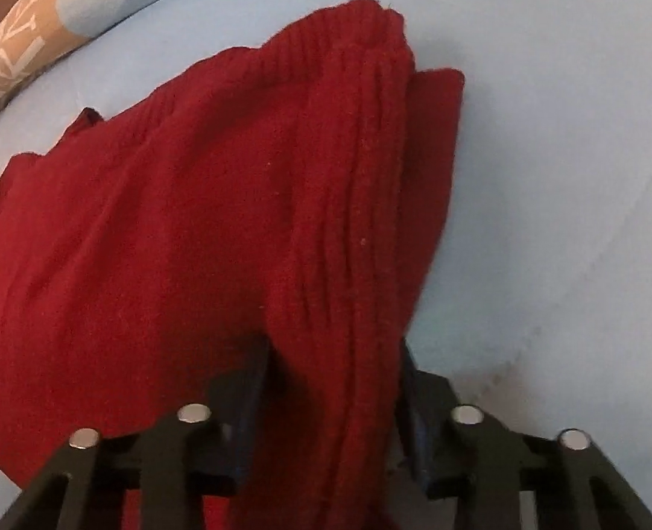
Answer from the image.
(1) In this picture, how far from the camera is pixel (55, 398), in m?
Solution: 0.118 m
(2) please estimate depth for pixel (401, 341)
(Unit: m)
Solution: 0.098 m
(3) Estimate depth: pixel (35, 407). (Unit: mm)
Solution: 120 mm
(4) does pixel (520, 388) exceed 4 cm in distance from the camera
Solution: yes
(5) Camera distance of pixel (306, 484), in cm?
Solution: 8.5 cm
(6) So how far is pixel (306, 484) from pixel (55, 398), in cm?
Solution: 11.3 cm
